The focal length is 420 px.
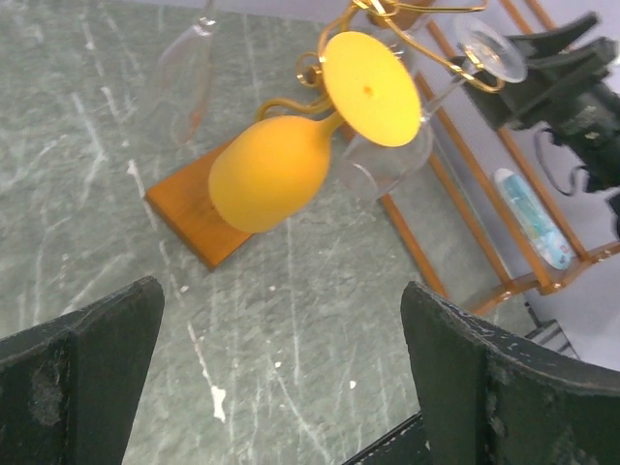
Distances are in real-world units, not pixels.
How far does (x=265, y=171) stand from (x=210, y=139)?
12.39 inches

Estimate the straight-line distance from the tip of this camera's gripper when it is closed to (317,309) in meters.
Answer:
0.415

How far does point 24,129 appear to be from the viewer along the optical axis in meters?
0.463

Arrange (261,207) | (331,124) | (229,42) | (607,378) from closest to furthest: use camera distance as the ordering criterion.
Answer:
(607,378) → (331,124) → (261,207) → (229,42)

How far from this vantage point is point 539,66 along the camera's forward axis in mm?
356

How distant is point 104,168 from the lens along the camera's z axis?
19.32 inches

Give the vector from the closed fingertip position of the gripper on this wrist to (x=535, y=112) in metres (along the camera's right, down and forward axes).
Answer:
(0.217, -0.128, 0.239)

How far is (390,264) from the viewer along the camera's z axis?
2.145ft

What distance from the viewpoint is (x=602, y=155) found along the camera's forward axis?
1.311ft

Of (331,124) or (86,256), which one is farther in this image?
(86,256)

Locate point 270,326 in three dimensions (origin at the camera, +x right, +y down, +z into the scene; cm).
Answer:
(-4.9, 11.6, 51.2)

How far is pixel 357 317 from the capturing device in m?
0.581

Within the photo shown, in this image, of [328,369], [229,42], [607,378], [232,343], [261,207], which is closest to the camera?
[607,378]

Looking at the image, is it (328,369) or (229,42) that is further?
(229,42)

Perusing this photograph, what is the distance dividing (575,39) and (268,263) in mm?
407

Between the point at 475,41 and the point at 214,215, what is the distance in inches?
13.22

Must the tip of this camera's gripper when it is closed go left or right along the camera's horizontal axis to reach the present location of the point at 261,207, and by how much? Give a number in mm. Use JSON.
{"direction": "left", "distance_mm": 28}

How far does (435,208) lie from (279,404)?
0.447m

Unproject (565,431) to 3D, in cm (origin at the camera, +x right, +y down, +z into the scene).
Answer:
(3.6, 2.8, 5.9)

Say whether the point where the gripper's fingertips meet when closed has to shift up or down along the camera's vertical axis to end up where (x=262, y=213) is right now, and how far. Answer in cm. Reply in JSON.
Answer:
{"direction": "up", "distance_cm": 3.3}

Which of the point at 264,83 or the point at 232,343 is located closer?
the point at 232,343

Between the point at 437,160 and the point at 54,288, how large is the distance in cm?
65.7

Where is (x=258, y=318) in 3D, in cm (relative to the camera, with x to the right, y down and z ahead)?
(-6.4, 10.5, 50.9)

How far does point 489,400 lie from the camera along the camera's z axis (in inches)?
3.19

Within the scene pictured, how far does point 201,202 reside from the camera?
1.685 feet

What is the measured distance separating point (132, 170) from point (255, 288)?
0.691ft

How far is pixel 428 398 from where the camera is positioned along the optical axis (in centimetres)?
11.7
